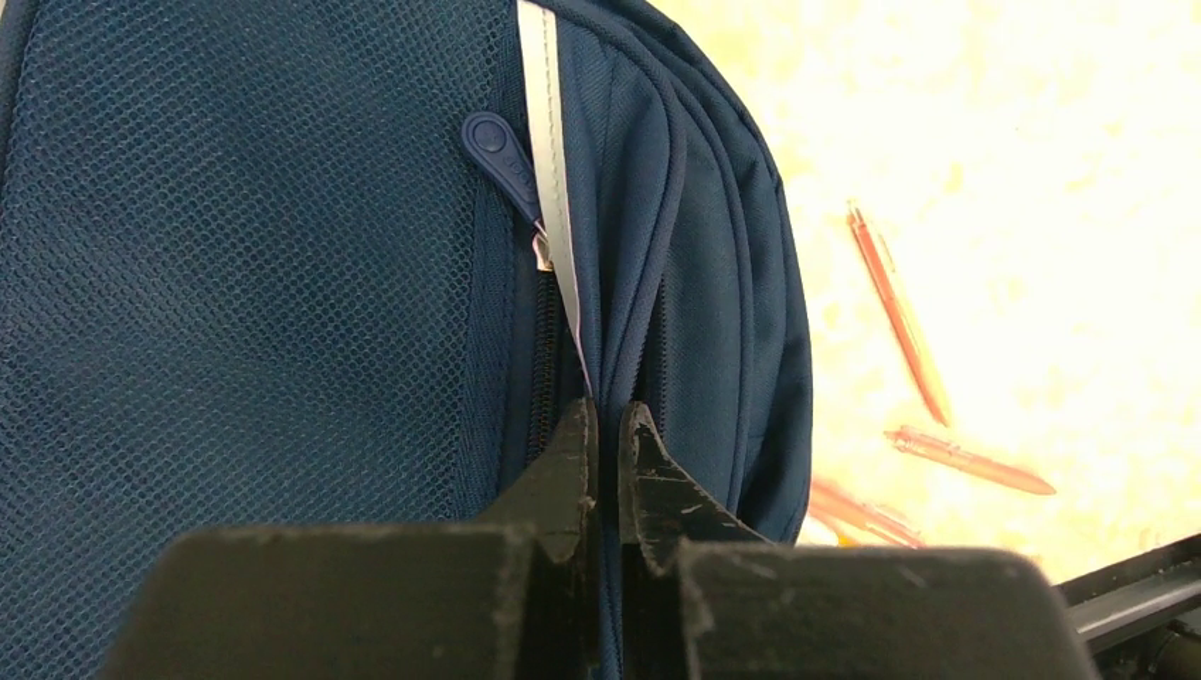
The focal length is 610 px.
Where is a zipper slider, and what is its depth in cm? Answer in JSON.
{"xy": [489, 140], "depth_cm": 17.8}
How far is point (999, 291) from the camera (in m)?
0.370
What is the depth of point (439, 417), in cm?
17.5
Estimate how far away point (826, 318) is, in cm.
32.9
